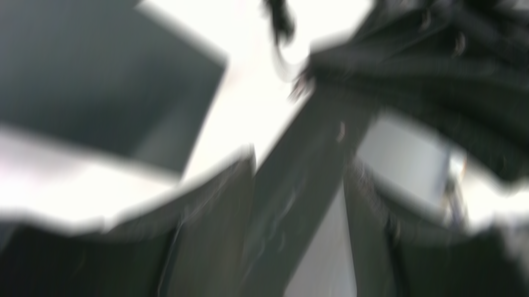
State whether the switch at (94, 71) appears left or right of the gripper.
Left, I think.
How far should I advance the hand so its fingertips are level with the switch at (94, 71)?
Approximately 58 millimetres.
